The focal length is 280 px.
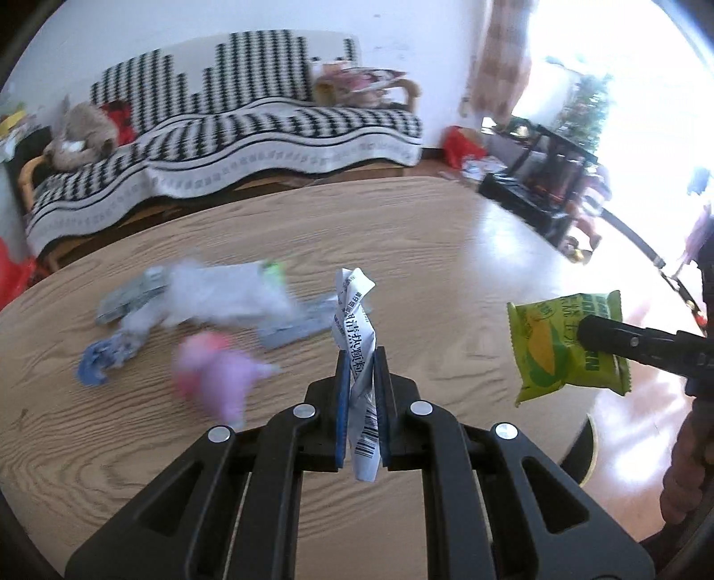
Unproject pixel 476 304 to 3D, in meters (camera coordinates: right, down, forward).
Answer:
(0.138, 0.018, 0.300)

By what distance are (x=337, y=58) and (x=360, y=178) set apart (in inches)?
32.07

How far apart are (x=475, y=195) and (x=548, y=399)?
1.500 feet

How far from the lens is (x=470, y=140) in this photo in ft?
6.211

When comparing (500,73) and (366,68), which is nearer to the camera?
(366,68)

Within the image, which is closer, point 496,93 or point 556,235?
point 556,235

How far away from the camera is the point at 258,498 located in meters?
0.043

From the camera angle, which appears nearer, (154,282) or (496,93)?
(154,282)

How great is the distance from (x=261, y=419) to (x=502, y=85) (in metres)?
2.548

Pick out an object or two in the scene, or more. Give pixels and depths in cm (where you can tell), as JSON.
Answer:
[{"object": "black-and-white cover", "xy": [246, 130], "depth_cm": 73.2}, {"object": "pink-purple wrapper", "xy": [219, 375], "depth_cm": 17.3}, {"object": "blue scrap", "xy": [96, 364]}, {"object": "grey flat packet", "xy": [299, 328], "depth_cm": 25.1}, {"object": "wooden table", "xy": [446, 250], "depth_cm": 37.1}, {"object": "clear plastic bag", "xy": [223, 290]}]

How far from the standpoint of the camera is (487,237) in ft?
1.356

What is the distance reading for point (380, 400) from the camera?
0.084 m

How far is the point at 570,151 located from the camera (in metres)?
1.001

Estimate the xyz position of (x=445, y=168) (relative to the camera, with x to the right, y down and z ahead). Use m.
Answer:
(0.696, -0.965, 1.977)

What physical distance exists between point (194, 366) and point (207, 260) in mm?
179

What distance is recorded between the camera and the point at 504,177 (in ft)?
4.050

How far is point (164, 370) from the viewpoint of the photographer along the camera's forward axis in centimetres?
20.1

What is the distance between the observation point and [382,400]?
83 millimetres
